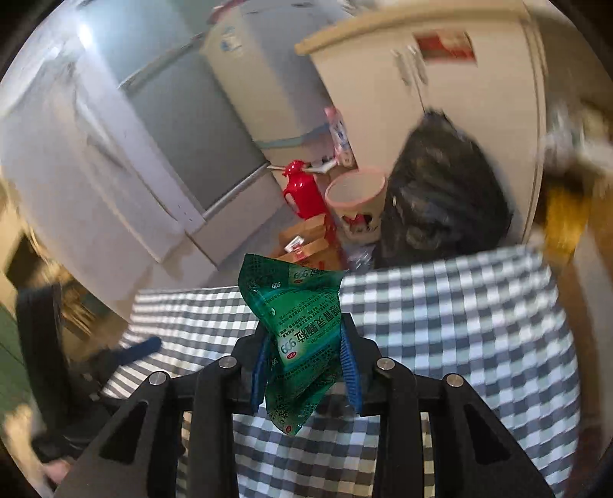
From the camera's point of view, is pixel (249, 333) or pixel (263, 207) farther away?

pixel (263, 207)

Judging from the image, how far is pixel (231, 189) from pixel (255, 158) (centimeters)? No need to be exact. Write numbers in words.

twenty-two centimetres

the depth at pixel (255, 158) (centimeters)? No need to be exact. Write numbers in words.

one hundred twenty-three centimetres

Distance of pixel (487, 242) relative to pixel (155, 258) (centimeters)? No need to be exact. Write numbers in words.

one hundred thirty centimetres

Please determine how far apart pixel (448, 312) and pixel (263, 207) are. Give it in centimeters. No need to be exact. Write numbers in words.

one hundred thirty-one centimetres

